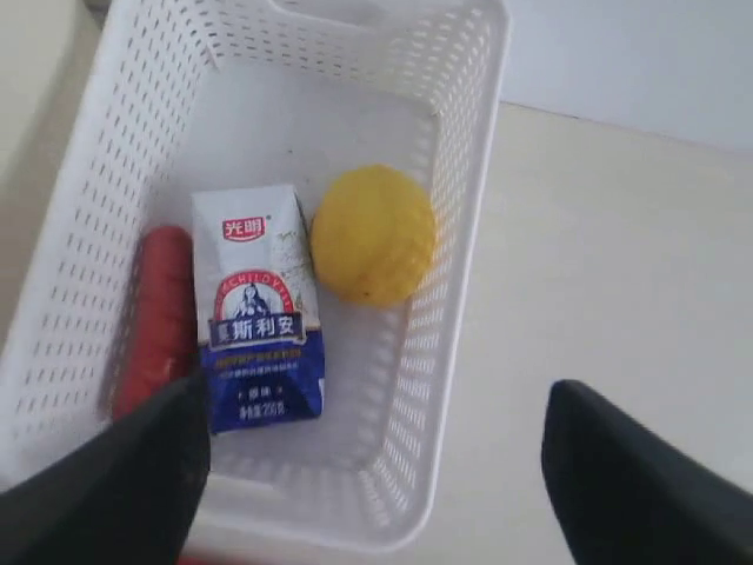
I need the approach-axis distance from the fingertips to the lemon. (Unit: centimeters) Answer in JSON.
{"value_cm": 12.7}
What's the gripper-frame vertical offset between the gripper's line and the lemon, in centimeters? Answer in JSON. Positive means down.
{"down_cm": -0.5}
